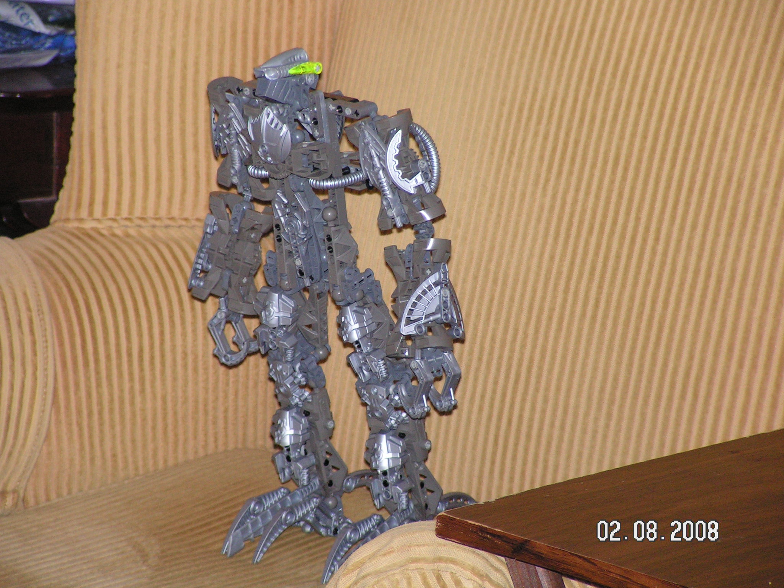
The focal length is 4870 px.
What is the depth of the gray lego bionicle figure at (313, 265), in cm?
323.0
